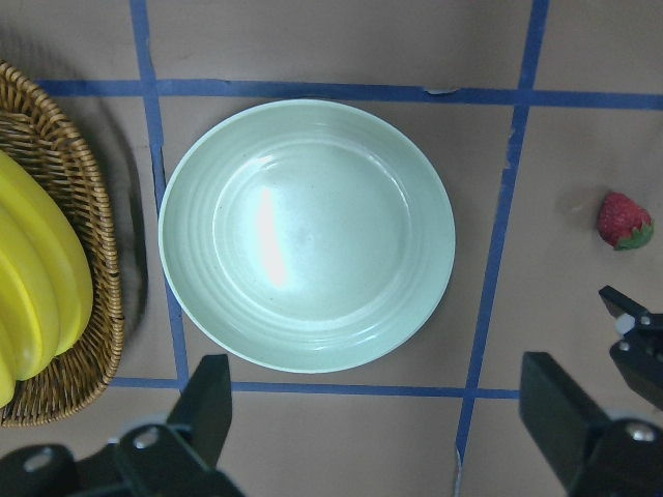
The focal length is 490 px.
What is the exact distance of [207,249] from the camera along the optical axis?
1.114ft

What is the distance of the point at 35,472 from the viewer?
0.288ft

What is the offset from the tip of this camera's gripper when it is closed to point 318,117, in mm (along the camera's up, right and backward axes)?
(117, -24, -135)

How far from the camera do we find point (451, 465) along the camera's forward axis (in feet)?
1.429

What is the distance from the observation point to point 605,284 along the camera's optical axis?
0.360m

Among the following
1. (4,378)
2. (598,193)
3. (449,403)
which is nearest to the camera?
(4,378)

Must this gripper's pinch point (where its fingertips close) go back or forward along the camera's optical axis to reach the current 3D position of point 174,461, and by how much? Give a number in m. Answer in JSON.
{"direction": "back", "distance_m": 0.069}

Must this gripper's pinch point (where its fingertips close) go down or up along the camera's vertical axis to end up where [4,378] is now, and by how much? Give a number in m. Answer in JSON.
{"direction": "down", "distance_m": 0.038}

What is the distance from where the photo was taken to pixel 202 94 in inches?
12.06

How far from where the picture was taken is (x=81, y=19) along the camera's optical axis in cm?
29.0

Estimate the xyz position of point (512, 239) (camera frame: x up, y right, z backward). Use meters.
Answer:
(0.005, 0.123, -0.346)

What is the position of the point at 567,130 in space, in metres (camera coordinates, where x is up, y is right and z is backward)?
(0.075, 0.148, -0.314)

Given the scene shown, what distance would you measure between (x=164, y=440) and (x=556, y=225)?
12.32 inches

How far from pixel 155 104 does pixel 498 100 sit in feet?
0.716

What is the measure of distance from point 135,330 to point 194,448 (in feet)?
0.988

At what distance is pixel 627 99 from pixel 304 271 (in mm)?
240

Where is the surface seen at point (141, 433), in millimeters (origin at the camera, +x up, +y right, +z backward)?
(-38, -40, -98)

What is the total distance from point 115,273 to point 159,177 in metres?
0.070

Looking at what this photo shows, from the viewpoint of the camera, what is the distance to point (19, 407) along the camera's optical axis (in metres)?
0.374

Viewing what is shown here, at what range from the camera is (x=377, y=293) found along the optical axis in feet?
1.160

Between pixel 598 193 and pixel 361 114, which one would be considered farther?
pixel 598 193

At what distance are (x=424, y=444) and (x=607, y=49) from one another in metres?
0.335

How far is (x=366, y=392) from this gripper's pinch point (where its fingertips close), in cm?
25.7

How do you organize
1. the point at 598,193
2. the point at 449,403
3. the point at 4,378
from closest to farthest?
the point at 4,378 → the point at 598,193 → the point at 449,403

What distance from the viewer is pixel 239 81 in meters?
0.303

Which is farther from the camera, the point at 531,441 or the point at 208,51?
the point at 531,441

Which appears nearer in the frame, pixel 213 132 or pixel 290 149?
pixel 213 132
